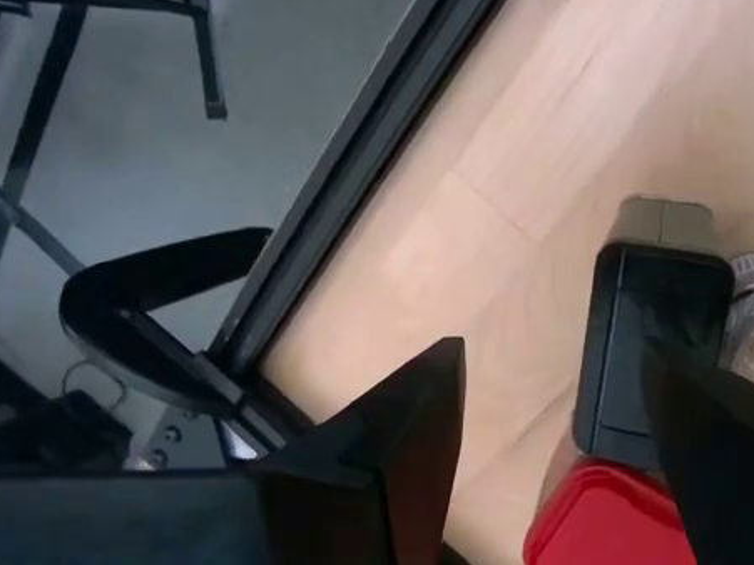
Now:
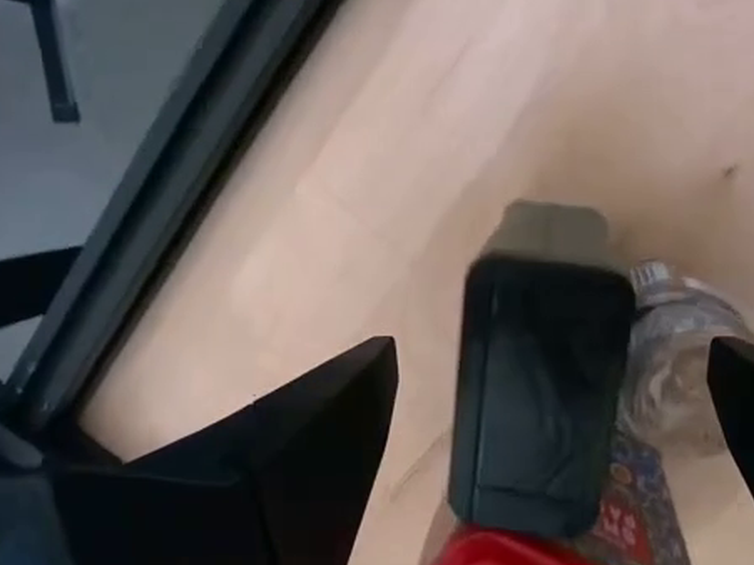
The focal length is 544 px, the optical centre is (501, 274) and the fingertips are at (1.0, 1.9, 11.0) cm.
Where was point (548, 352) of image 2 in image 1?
[662, 322]
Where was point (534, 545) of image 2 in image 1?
[637, 477]
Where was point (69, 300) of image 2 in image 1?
[266, 268]
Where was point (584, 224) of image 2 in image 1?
[692, 218]
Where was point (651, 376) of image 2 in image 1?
[748, 347]
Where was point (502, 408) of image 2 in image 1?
[621, 364]
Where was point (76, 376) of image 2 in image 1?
[265, 332]
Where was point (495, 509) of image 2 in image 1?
[611, 445]
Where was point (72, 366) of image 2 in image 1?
[264, 322]
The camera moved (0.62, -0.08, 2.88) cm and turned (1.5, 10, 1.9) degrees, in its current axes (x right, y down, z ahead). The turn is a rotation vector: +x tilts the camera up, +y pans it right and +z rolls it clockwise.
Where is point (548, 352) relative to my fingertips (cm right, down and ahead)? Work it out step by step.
Match in image 1: (662, 322)
Lens distortion: small
Without the rotation = (662, 322) rotated by (-1.5, -10, -1.9) degrees = (565, 331)
Disparity in y = 331 - 352 = -21 px
Pixels from centre = 331 - 274 = 57 px
Depth = (focal length * move down - pixels from centre * move ahead) / disparity = (544 * (-0.08) - 57 * 2.88) / (-21) = (-43.52 - 164.16) / (-21) = -207.68 / (-21) = 9.9 cm
Right of the camera = (x - centre x) * depth / focal length = (548 - 501) * 9.9 / 544 = 0.9 cm
Down from the camera = (y - centre y) * depth / focal length = (352 - 274) * 9.9 / 544 = 1.4 cm
Offset = (right, down, depth) - fingertips = (0.9, 1.4, 9.9) - (1.0, 1.9, 11.0) = (-0.1, -0.5, -1.1) cm
Between the fingers? yes
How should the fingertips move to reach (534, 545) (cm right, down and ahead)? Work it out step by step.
Match in image 1: (637, 477)
Lens distortion: small
Without the rotation = (637, 477) rotated by (-1.5, -10, -1.9) degrees = (547, 484)
Disparity in y = 484 - 545 = -61 px
Pixels from centre = 484 - 274 = 210 px
Depth = (focal length * move down - pixels from centre * move ahead) / disparity = (544 * (-0.08) - 210 * 2.88) / (-61) = (-43.52 - 604.8) / (-61) = -648.32 / (-61) = 10.6 cm
Right of the camera = (x - centre x) * depth / focal length = (534 - 501) * 10.6 / 544 = 0.6 cm
Down from the camera = (y - centre y) * depth / focal length = (545 - 274) * 10.6 / 544 = 5.3 cm
Offset = (right, down, depth) - fingertips = (0.6, 5.3, 10.6) - (1.0, 1.9, 11.0) = (-0.4, 3.4, -0.4) cm
Between the fingers? no
